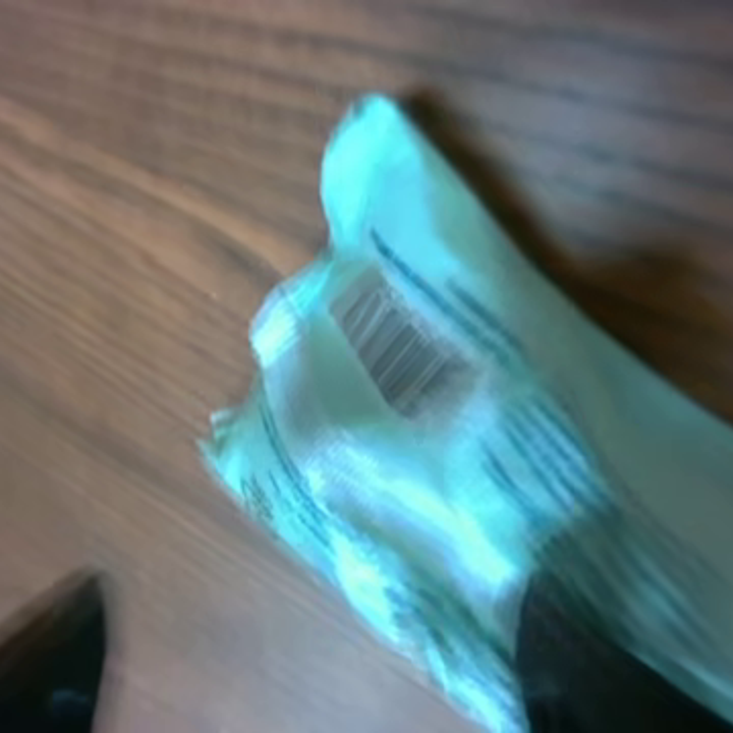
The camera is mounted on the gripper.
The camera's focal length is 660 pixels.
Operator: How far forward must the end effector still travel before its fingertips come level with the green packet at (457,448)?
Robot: Around 0.009 m to go.
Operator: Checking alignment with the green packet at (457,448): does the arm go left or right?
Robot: right
